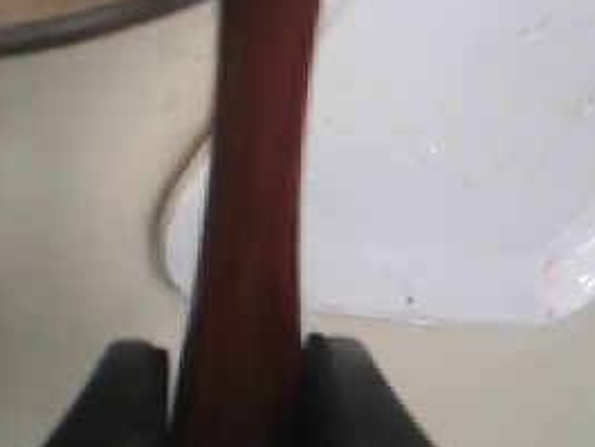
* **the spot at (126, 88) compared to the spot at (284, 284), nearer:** The spot at (284, 284).
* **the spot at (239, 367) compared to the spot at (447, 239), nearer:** The spot at (239, 367).
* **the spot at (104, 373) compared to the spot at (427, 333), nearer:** The spot at (104, 373).
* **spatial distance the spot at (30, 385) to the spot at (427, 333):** 13.6 cm.
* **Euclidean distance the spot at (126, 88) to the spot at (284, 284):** 10.8 cm.
